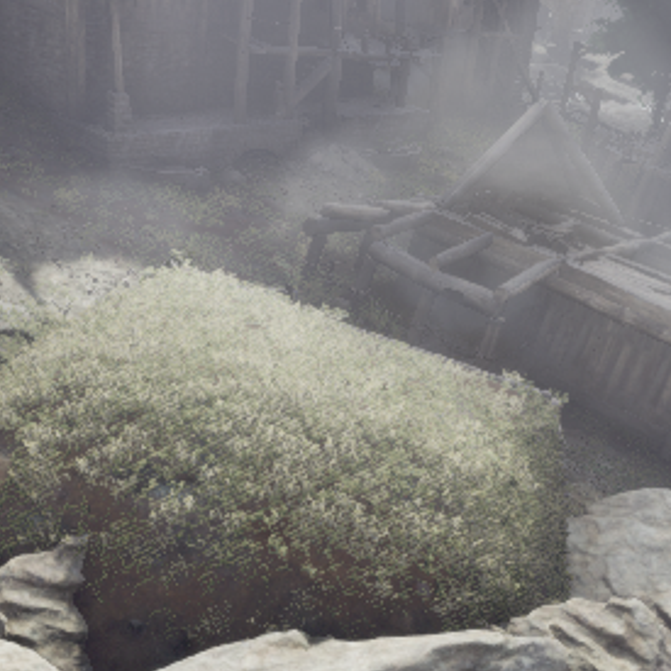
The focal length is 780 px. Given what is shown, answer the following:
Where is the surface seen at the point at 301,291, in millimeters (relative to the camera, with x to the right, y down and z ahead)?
(-899, -1157, 24057)

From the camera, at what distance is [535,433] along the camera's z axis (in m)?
13.8

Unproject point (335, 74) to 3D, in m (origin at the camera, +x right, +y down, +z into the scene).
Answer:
(0.23, -10.10, 33.15)

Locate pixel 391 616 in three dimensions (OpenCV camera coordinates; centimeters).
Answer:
(75, 370, 981)

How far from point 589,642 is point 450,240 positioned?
48.4ft

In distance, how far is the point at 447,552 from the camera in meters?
10.5

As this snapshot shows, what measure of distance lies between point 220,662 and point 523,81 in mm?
47980

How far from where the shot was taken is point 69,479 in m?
10.8

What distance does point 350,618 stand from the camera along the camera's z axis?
9.74 m

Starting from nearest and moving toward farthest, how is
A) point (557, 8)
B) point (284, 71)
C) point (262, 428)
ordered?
point (262, 428) < point (284, 71) < point (557, 8)

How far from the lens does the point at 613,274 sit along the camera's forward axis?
21.0 meters

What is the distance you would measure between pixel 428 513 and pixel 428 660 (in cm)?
264

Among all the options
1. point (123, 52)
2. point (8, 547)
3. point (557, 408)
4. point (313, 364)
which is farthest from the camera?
point (123, 52)

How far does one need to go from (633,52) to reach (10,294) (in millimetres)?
38733

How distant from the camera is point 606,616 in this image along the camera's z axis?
34.8 ft

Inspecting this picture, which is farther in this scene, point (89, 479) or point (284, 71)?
point (284, 71)

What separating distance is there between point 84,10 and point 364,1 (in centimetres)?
1363

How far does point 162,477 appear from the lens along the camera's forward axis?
35.9 ft

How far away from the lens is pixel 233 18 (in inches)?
1247

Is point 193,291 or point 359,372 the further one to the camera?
point 193,291

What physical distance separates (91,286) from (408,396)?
11.6m

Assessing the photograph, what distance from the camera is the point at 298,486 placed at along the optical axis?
35.5 ft

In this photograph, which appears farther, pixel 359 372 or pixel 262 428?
pixel 359 372
